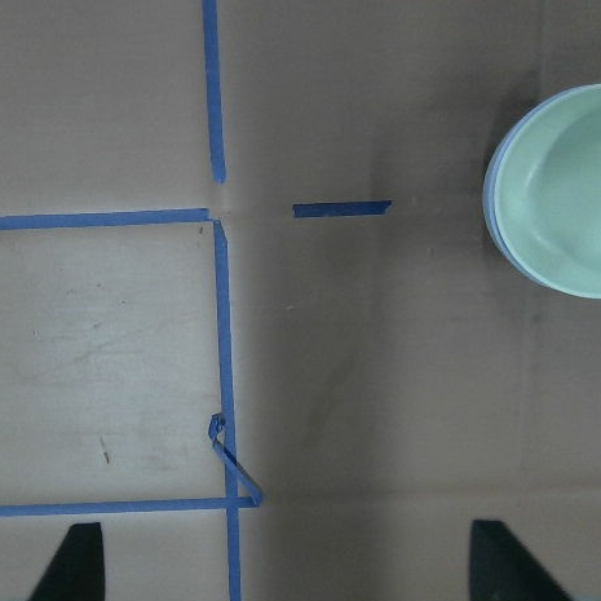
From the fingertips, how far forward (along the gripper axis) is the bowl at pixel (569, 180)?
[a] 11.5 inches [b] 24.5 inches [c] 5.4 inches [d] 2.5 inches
[a] 11.5 inches
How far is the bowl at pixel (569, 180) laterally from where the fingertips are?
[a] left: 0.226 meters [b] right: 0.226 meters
[b] right: 0.226 meters
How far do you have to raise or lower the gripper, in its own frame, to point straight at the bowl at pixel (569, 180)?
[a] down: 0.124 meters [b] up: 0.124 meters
[b] up: 0.124 meters
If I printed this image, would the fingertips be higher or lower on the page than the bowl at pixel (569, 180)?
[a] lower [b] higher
[a] lower
